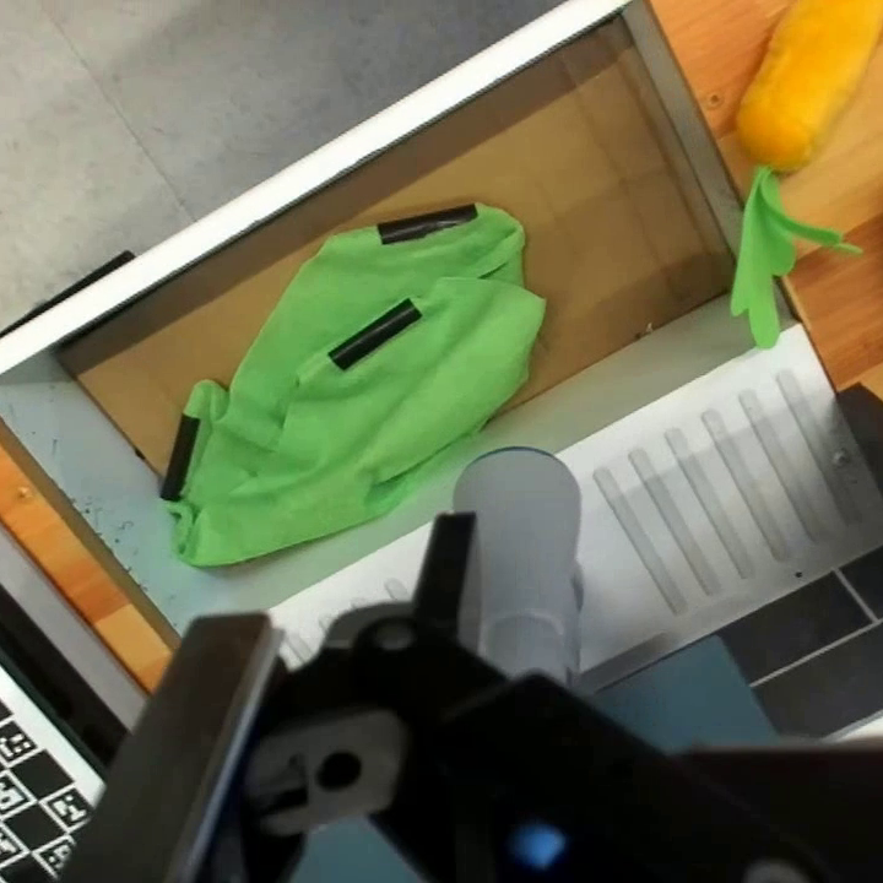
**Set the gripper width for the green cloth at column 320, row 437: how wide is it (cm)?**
11.0

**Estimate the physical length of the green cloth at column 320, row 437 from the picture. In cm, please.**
23.5

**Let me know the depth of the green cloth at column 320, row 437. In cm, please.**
44.9

